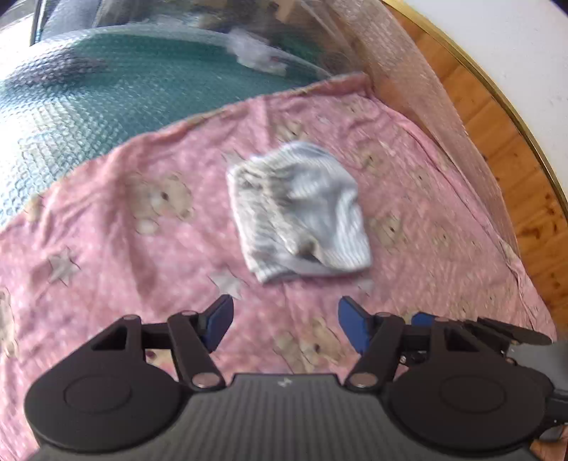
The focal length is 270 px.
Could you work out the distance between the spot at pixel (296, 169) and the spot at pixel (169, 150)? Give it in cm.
Roughly 12 cm.
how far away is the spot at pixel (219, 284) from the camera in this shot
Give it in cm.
Estimated at 19 cm.
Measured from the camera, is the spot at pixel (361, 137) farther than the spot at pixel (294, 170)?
Yes.
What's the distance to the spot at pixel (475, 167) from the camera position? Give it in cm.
Roughly 40 cm.
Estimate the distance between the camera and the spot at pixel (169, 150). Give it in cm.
About 22 cm.
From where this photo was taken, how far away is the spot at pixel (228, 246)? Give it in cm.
Looks like 21 cm.
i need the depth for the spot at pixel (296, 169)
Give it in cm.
22 cm, roughly.
